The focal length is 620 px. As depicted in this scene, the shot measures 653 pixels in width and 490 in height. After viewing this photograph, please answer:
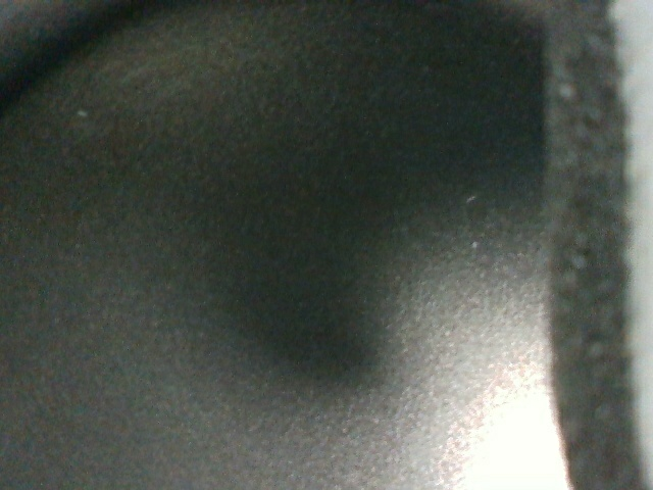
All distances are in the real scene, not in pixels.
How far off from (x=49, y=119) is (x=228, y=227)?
0.150ft

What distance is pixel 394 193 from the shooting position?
5.30 inches

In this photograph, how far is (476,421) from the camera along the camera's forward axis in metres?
0.133

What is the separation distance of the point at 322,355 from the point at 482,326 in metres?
0.035

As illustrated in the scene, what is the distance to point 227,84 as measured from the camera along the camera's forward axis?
0.447 feet

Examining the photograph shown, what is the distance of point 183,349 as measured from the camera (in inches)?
5.36

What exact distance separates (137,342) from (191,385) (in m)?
0.015

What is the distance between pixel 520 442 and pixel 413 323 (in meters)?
0.034

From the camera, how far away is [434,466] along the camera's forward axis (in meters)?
0.134

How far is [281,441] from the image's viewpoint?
0.135 m

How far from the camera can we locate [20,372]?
0.450 feet

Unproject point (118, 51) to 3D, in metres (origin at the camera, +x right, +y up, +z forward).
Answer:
(-0.046, 0.043, 0.137)

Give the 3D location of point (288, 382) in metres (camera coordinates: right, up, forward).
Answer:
(-0.009, -0.030, 0.135)

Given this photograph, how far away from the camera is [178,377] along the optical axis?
0.136 metres

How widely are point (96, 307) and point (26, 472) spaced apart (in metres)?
0.039

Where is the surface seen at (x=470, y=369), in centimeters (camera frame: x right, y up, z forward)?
(3.1, -2.6, 13.4)

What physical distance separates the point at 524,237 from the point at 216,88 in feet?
0.243

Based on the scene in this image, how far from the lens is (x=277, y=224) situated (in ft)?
0.445
